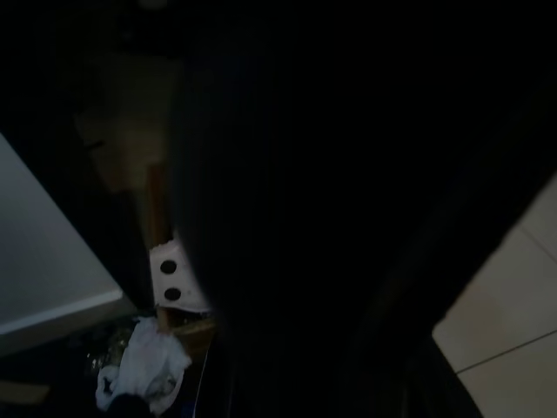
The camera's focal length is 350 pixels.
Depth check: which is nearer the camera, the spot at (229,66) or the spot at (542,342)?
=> Between the spot at (229,66) and the spot at (542,342), the one that comes first in depth is the spot at (229,66).
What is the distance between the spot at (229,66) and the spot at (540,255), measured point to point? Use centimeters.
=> The real-world distance between the spot at (229,66) and the spot at (540,255) is approximately 104.7 centimetres.
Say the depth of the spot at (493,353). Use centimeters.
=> The distance between the lens and the spot at (493,353) is 71.7 centimetres.
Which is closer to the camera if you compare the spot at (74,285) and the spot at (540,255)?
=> Of the spot at (74,285) and the spot at (540,255), the lower depth value goes to the spot at (74,285).
